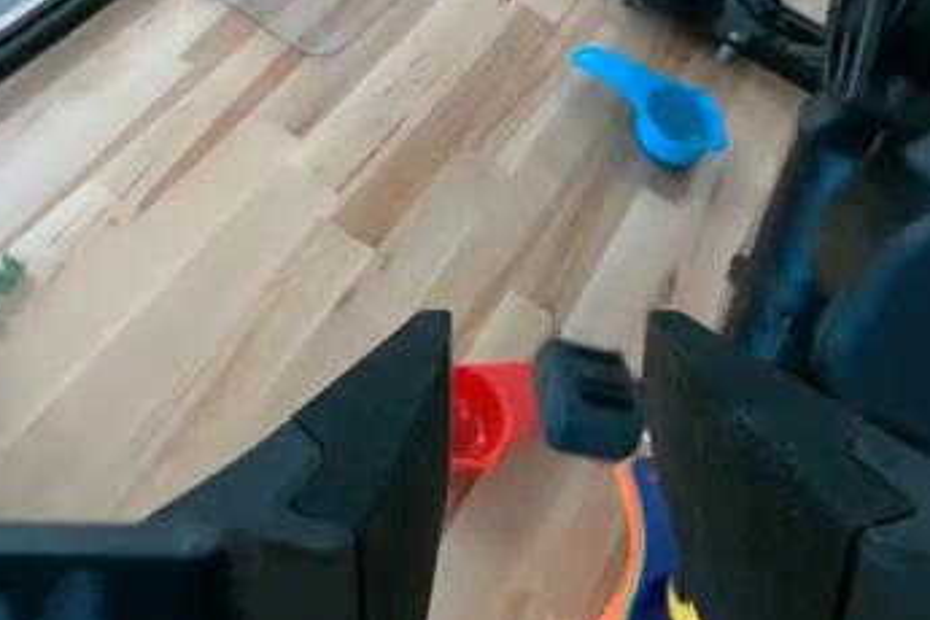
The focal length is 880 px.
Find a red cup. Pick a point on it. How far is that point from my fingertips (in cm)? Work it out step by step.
Where the fingertips would meet: pixel (561, 353), depth ≈ 11.0 cm
Red cup: pixel (494, 419), depth ≈ 51.5 cm
Forward = object depth − fingertip depth = 51.5 − 11.0 = 40.5 cm
Right of the fingertips ≈ -0.2 cm
Down from the fingertips ≈ 11.0 cm
Straight-line distance = √(forward² + right² + down²) = √(40.5² + (-0.2)² + 11.0²) = 42.0 cm
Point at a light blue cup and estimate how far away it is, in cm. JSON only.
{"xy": [680, 125], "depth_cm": 69.1}
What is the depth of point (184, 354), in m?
0.512
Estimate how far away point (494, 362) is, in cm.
55.9
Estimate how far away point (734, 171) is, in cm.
71.3
